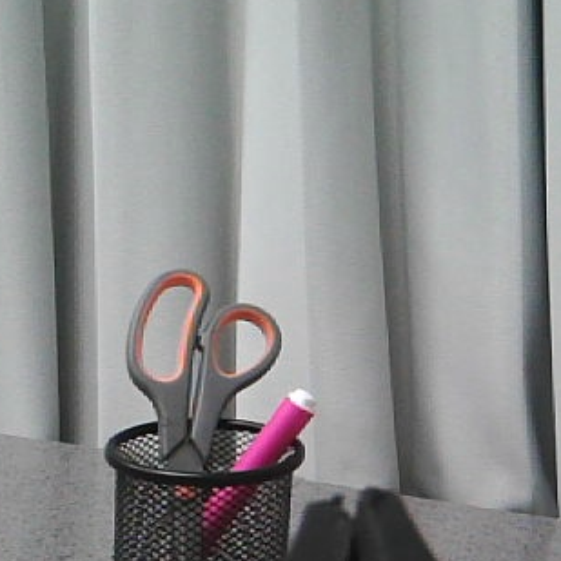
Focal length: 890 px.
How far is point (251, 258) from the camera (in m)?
0.664
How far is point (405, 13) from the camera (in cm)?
64.2
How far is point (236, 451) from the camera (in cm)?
45.7
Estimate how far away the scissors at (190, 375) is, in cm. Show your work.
Real size ≈ 5.9 cm
Endpoints: (127, 342), (232, 397)
Apparent size = √((232 − 127)² + (397 − 342)²) = 119 px
Distance from the camera = focal length × real size ÷ apparent size = 890 × 5.9 ÷ 119 = 44.1 cm
